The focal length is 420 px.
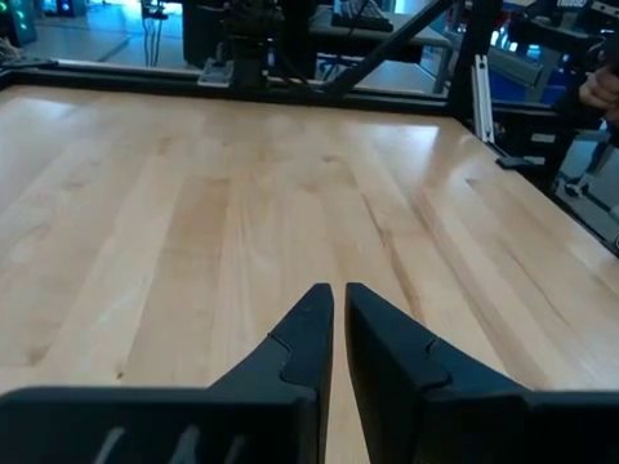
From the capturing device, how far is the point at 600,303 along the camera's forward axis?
33.9cm

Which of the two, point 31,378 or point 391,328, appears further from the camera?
point 31,378

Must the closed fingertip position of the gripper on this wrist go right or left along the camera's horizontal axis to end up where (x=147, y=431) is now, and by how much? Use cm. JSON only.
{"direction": "left", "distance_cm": 2.1}

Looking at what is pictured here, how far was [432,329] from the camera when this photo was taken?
11.45 inches

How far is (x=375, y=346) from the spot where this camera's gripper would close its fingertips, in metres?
0.031

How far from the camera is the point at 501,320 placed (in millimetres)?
306

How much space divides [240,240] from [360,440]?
7.54 inches

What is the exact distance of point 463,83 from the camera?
0.750 m

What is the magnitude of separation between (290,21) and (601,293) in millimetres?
983

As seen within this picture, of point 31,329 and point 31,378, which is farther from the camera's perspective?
point 31,329

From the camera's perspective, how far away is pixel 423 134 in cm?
66.7

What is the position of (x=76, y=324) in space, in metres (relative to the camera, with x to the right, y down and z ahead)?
(-0.146, 0.058, 0.255)

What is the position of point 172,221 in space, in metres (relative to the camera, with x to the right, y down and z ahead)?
(-0.122, -0.010, 0.367)

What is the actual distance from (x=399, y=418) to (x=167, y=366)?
20.1cm

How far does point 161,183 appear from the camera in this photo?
424 mm

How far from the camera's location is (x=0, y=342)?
236mm

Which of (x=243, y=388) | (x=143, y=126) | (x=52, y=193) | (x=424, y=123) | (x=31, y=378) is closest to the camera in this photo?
(x=243, y=388)

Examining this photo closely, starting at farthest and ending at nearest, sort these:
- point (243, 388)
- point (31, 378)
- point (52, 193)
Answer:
point (52, 193), point (31, 378), point (243, 388)

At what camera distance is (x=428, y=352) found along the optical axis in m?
0.069

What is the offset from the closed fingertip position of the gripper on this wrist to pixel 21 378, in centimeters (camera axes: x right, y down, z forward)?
(-16.3, 5.9, 10.9)

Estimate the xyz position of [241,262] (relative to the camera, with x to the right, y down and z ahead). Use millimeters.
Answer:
(-53, 24, 327)

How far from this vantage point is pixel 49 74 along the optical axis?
0.663m

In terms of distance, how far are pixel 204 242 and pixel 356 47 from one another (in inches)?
37.20

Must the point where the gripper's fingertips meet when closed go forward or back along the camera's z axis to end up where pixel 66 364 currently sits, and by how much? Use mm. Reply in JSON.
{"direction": "forward", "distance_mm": 121}

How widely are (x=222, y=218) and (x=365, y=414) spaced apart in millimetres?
312

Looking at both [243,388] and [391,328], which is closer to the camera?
[243,388]

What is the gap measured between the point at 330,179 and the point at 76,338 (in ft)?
1.015
